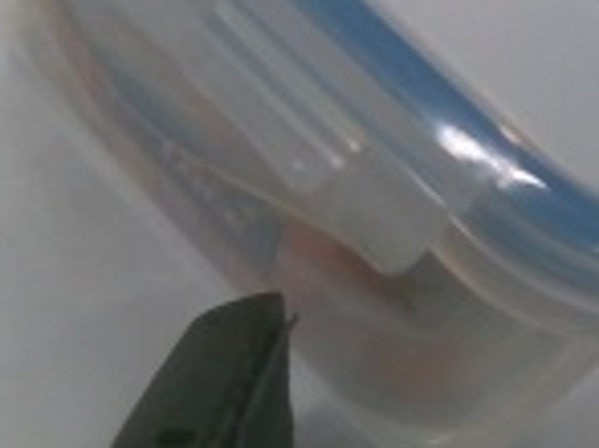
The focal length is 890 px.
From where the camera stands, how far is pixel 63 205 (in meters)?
0.14

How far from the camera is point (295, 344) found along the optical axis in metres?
0.12

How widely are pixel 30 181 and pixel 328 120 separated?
0.07 m

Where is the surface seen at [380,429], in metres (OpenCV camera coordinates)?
(0.012, 0.029, 0.124)

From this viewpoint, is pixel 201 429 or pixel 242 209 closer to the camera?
pixel 201 429

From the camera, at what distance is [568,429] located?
136mm

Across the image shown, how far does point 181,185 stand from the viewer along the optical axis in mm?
127

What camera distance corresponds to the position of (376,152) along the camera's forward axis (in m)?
0.08

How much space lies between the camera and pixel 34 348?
0.13 metres

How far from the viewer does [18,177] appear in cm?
14.2

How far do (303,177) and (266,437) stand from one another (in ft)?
0.08

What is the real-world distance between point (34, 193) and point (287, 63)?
7.1cm

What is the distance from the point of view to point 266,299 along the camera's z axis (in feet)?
0.32

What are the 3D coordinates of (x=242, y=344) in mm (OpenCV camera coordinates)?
(-5, 12, 87)

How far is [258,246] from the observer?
0.369 feet

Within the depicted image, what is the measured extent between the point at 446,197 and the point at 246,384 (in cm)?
2.5

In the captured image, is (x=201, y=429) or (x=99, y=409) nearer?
(x=201, y=429)

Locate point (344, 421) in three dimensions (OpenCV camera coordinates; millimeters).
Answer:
(7, 28, 125)
